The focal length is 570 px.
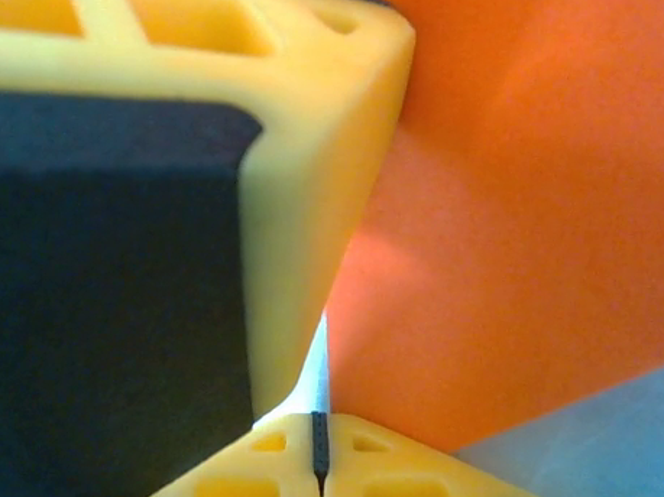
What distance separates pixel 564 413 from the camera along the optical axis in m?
0.07

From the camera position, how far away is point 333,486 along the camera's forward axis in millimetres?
68

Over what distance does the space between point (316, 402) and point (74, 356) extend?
0.07 m

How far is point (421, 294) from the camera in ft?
0.23

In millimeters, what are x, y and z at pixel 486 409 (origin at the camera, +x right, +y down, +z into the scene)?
(19, 20, 72)

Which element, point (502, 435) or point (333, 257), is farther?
point (502, 435)

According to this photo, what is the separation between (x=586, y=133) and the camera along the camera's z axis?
5.3cm

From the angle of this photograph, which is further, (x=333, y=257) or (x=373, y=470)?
(x=373, y=470)

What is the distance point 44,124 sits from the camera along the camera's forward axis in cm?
2.5

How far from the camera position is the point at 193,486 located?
0.07 m

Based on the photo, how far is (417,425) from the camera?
7.9cm

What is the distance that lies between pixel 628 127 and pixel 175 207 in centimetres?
4.3

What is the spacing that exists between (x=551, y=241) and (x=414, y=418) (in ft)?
0.11

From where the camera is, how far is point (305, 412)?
3.58 inches

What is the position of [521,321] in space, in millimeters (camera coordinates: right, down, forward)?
(21, 8, 64)

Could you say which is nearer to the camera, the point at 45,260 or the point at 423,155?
the point at 45,260

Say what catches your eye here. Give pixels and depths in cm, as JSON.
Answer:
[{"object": "sheet", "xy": [553, 172], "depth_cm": 5.6}]
